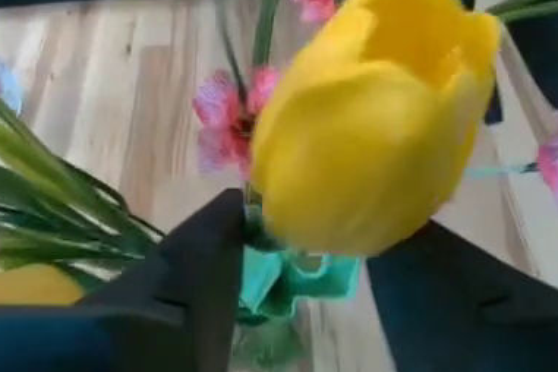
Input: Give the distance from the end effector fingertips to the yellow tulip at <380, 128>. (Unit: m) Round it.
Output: Around 0.05 m, I'd say.
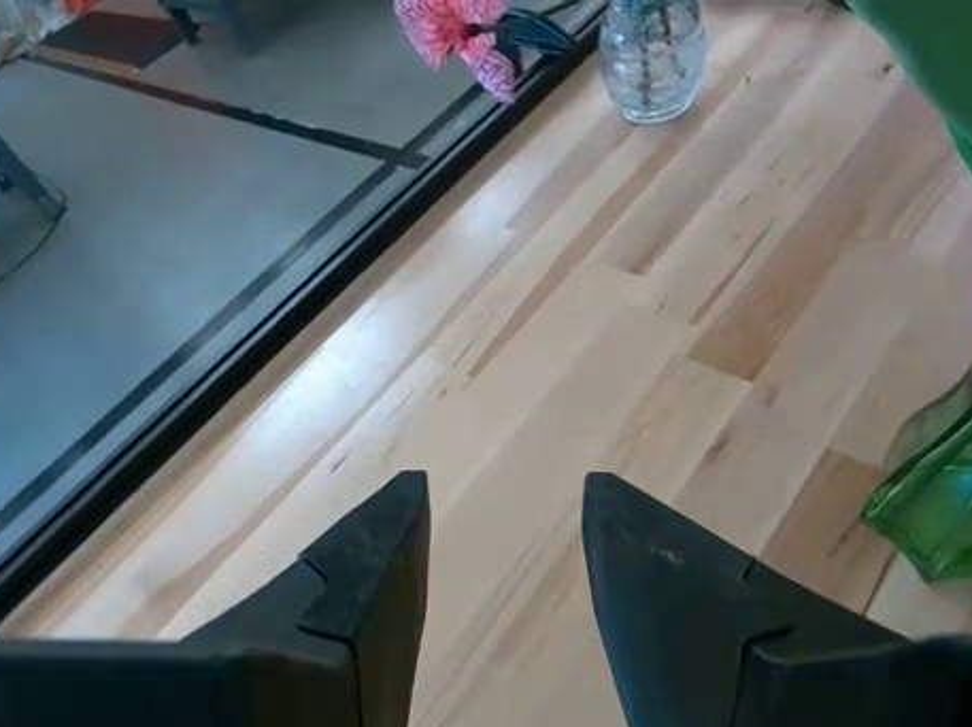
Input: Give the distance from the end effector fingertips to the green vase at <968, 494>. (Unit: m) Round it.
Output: Around 0.22 m, I'd say.
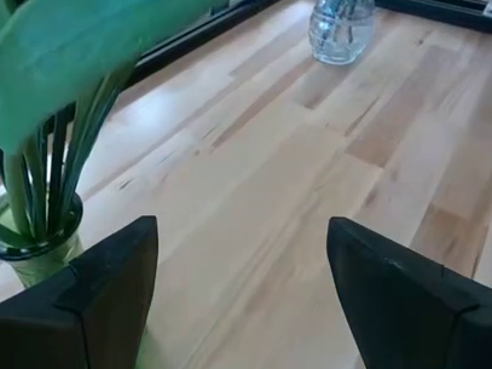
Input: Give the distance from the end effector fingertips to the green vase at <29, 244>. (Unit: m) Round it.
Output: Around 0.07 m, I'd say.
